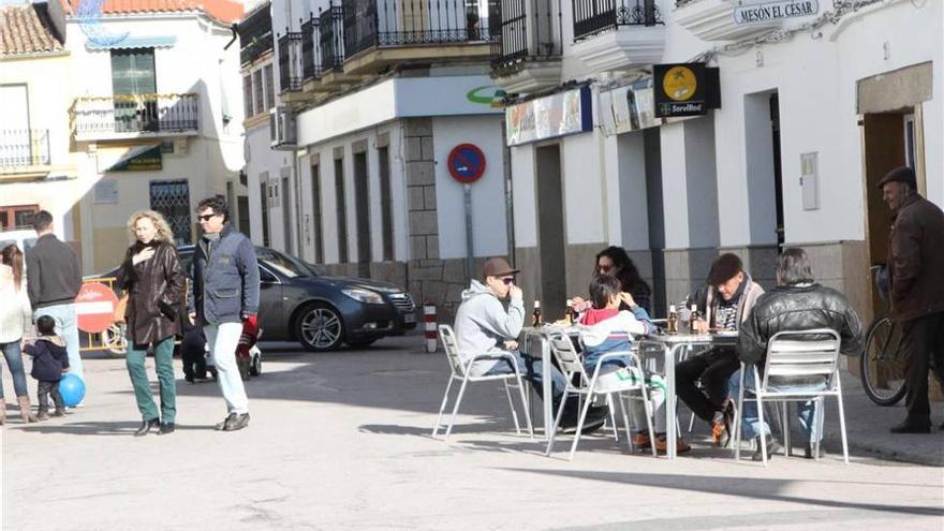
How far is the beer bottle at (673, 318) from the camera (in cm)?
1431.2
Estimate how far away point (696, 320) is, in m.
13.891
